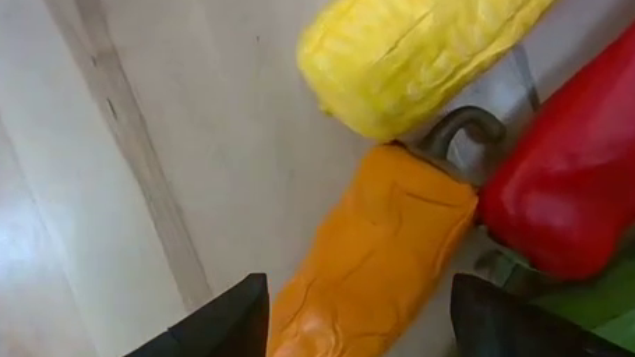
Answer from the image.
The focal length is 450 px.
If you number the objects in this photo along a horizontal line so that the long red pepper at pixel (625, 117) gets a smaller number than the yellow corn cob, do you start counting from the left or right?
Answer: Right.
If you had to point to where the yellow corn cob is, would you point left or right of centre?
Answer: Right.
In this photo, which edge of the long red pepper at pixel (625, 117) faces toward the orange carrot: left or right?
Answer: Left.
